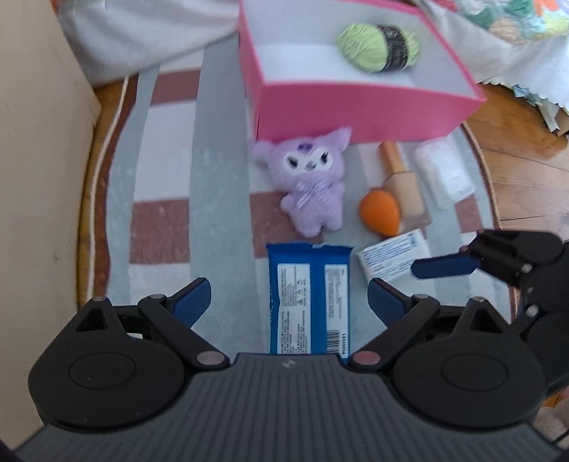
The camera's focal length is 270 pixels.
How far does the camera sit from pixel (118, 258) (inches)?
Answer: I'd estimate 9.2 in.
How far does the camera sit from the orange sponge at pixel (381, 211) (inches)?
Answer: I'd estimate 10.1 in.
How far does the camera sit from the checked rug at pixel (160, 178) (inches)?
Answer: I'd estimate 10.5 in.
How far does the camera sit from the green yarn ball at pixel (379, 48) (inches)?
Answer: I'd estimate 12.1 in.
